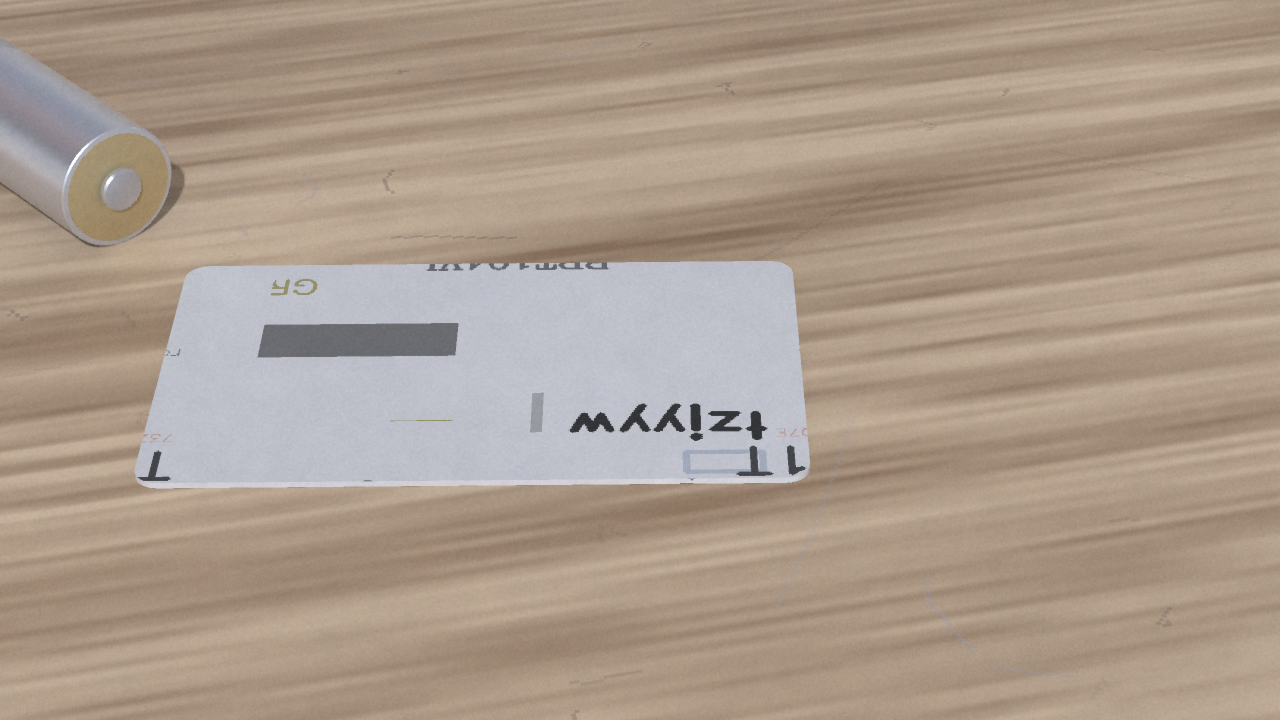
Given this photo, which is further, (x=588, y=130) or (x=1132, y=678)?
(x=588, y=130)

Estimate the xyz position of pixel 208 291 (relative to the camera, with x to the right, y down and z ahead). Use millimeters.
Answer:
(-61, -10, 397)

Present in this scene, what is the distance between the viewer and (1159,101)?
0.445 m

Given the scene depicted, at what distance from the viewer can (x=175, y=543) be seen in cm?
34.8

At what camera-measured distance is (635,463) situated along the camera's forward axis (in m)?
0.360

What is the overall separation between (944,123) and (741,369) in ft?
0.260

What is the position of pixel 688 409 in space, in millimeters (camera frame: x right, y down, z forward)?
(6, 6, 370)

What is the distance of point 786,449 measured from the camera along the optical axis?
362mm

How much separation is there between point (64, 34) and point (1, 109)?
60 mm

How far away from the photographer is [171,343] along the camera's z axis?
385mm

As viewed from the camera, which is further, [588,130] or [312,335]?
[588,130]

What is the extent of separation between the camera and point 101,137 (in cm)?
40.0

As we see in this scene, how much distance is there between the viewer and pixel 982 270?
1.316 ft

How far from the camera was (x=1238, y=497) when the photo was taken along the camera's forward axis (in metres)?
0.354

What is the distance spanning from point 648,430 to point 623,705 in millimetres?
55

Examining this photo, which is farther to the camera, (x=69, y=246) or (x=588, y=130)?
(x=588, y=130)

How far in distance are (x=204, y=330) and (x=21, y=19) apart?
0.110m
